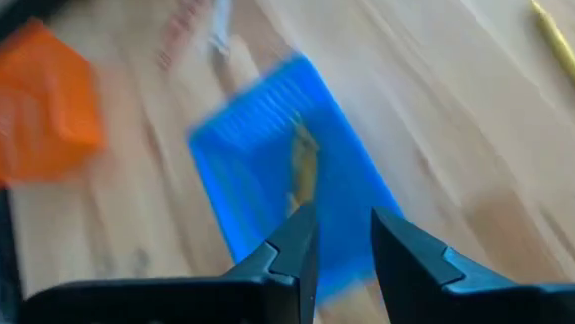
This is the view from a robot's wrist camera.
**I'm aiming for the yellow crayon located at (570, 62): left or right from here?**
Hmm, right.

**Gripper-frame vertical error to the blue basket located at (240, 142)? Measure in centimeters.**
The TCP, moving up or down in the gripper's frame to center on the blue basket located at (240, 142), needs to go 2.8 centimeters down.

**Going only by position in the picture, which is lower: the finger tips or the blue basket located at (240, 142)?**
In the picture, the finger tips appear lower than the blue basket located at (240, 142).

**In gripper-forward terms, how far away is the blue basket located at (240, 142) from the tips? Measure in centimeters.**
Roughly 17.5 centimeters.

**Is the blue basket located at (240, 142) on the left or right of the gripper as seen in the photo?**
Left!

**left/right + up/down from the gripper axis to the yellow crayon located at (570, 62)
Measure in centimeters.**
Move the gripper 16.5 centimeters right and 4.2 centimeters up.

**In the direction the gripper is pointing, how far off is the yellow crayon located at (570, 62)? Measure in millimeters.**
Still 141 millimeters.

